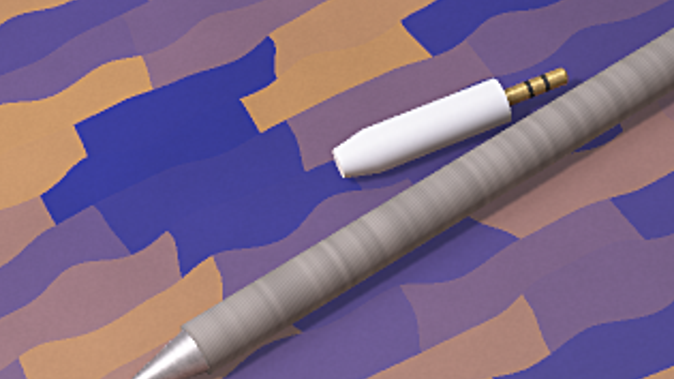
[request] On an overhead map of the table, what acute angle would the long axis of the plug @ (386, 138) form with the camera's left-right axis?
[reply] ~21°
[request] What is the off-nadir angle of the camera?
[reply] ~41°
